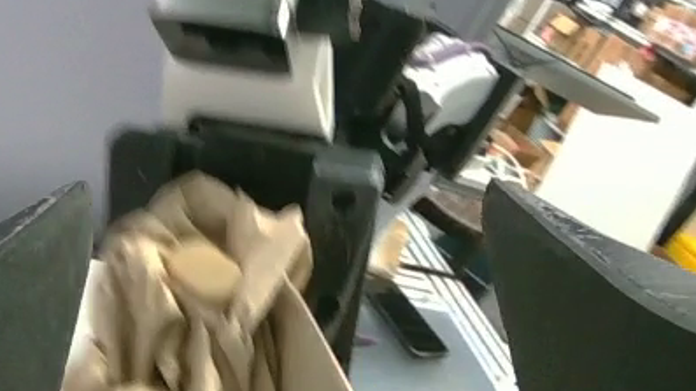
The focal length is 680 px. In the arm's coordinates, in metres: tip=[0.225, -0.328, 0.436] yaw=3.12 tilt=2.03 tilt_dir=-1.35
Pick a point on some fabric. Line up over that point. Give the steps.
Fabric: pixel (202, 370)
Going straight down, the gripper lands at: (232, 290)
Offset right in the image ≈ -0.001 m
Offset up in the image ≈ -0.015 m
Image right, in the arm's axes = (cos(yaw), sin(yaw)) = (cos(3.12), sin(3.12)) = (-1.000, 0.022)
Image up, in the arm's axes = (-sin(yaw), cos(yaw)) = (-0.022, -1.000)
Move = offset right × image right + offset up × image up = -0.001 × (-1.000, 0.022) + (-0.015) × (-0.022, -1.000) = (0.001, 0.015) m
Target = tip + move = (0.225, -0.328) + (0.001, 0.015) = (0.226, -0.313) m
Distance to move = √(0.001² + 0.015²) = 0.015 m
Already lined up (within 0.02 m)? 0.015 < 0.02, so yes
